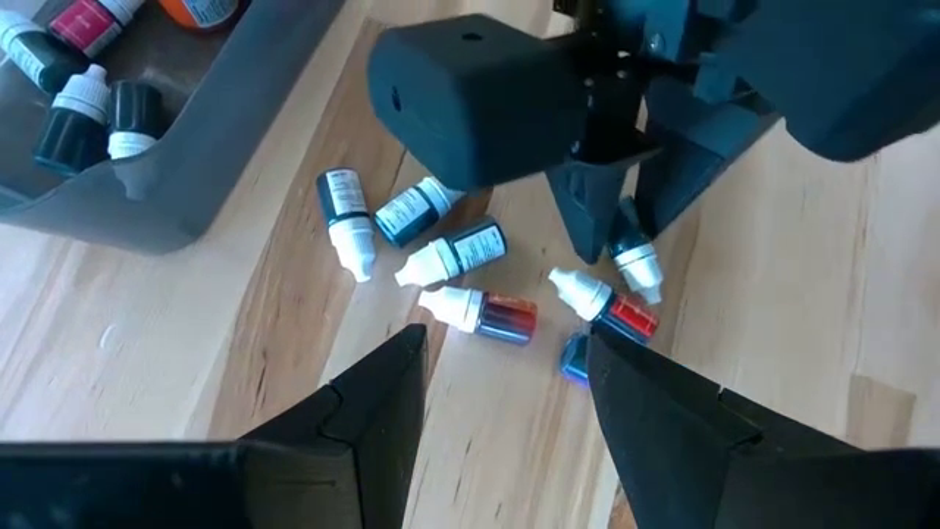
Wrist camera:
The red-labelled bottle at x=497, y=316 has a width of 0.017 m.
The estimate for the length of the red-labelled bottle at x=497, y=316 is 0.049 m.
Seen from the camera, the red-labelled bottle at x=497, y=316 lies at a depth of 0.192 m.
